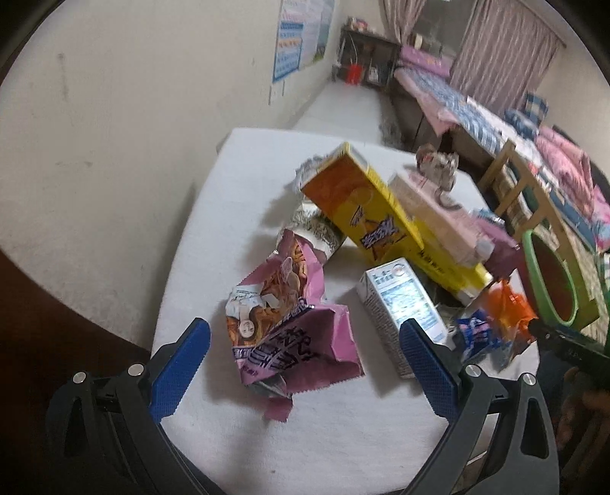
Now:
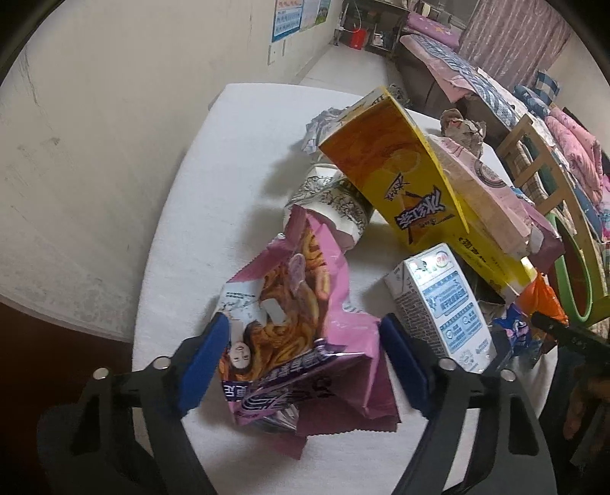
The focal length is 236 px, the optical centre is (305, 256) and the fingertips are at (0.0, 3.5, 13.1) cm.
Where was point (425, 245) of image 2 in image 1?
[386, 260]
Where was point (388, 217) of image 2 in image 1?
[355, 240]
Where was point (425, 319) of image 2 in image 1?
[385, 315]
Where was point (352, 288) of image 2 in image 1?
[329, 294]
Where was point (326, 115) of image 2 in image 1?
[310, 161]
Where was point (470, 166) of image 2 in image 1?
[430, 195]
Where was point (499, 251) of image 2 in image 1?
[452, 261]
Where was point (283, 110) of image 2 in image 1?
[279, 155]
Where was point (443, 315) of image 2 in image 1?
[399, 311]
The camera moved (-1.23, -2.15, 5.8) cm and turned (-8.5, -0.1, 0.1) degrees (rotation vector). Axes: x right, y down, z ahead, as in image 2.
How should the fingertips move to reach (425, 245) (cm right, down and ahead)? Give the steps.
In image 1: (386, 260)
Lens distortion: too large to triangulate
Estimated depth ≈ 18.0 cm
Right of the camera ≈ 10.1 cm
Down from the camera ≈ -1.0 cm
From the fingertips = (right, down, depth) − fingertips = (10.1, -1.0, 18.0) − (0.0, 3.5, 13.1) = (10.1, -4.5, 4.9) cm
Between the fingers? no
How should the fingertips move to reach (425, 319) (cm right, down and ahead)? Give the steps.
In image 1: (385, 315)
Lens distortion: too large to triangulate
Estimated depth ≈ 14.5 cm
Right of the camera ≈ 8.4 cm
Down from the camera ≈ 4.4 cm
From the fingertips = (right, down, depth) − fingertips = (8.4, 4.4, 14.5) − (0.0, 3.5, 13.1) = (8.4, 0.9, 1.4) cm
Between the fingers? no
